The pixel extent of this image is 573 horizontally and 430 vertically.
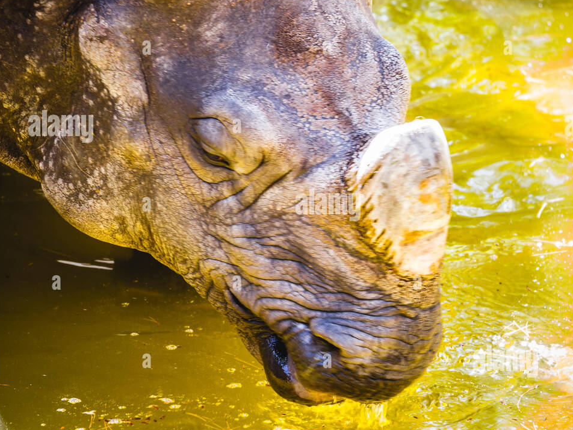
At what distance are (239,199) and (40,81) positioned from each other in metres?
0.94

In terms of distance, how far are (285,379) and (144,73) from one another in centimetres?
118

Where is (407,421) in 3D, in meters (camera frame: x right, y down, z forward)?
(0.48, 0.82, 3.22)

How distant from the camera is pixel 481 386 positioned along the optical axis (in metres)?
3.43

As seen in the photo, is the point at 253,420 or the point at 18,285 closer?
the point at 253,420

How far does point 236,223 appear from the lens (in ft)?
9.37

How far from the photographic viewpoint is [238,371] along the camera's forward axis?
3558 millimetres

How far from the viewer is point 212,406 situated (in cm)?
334

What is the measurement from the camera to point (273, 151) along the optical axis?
268 cm

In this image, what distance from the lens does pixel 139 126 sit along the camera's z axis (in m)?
2.96

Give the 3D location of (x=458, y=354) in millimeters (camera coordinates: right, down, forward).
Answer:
(768, 621, 3619)

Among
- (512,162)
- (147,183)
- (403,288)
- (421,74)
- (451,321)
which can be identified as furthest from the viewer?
(421,74)

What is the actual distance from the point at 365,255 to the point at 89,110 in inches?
46.8

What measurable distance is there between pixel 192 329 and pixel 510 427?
5.04ft

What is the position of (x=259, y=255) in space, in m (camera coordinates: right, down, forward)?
(-0.09, 0.14, 2.81)

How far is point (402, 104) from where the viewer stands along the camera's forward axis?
2.85 meters

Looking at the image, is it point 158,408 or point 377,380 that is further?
point 158,408

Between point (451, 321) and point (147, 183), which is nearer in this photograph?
point (147, 183)

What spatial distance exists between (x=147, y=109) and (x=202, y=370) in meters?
1.23

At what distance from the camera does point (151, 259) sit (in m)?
4.39

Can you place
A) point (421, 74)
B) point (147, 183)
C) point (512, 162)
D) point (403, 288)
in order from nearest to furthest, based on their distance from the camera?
point (403, 288), point (147, 183), point (512, 162), point (421, 74)

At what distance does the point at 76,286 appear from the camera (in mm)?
4264

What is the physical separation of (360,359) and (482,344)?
4.27 ft
